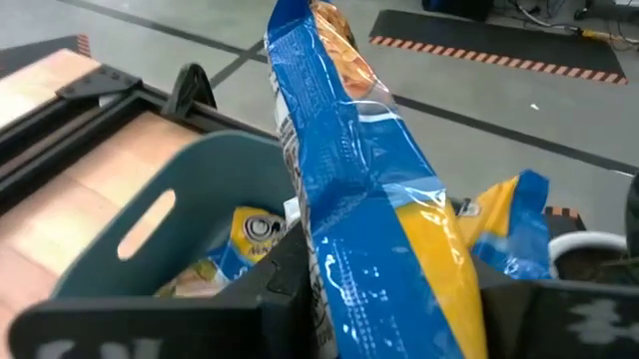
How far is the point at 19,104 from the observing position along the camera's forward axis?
34.9 cm

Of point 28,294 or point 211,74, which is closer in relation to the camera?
point 28,294

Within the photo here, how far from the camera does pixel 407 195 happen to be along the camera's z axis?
0.068m

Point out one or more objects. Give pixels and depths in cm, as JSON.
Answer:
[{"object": "teal bin", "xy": [170, 224], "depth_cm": 22.1}, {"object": "blue-and-yellow noodle packet", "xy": [369, 219], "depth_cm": 6.7}]

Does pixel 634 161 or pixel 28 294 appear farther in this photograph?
pixel 634 161

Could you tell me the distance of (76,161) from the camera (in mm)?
298

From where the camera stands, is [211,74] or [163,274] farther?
[211,74]

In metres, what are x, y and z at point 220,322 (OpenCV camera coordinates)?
(-0.011, 0.016, 0.035)

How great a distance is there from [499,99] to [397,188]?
1.874 metres

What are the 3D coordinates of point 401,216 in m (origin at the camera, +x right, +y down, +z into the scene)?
(0.017, 0.008, 0.066)

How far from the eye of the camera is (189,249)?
23.5 cm

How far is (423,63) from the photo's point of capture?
185.2cm

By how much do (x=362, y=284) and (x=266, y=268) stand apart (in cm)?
2.1

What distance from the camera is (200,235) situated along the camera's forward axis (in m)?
0.239

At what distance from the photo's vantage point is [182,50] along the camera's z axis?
197.8 cm

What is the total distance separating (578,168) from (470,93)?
600 mm

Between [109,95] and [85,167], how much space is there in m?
0.085

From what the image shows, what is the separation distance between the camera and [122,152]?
0.307 meters
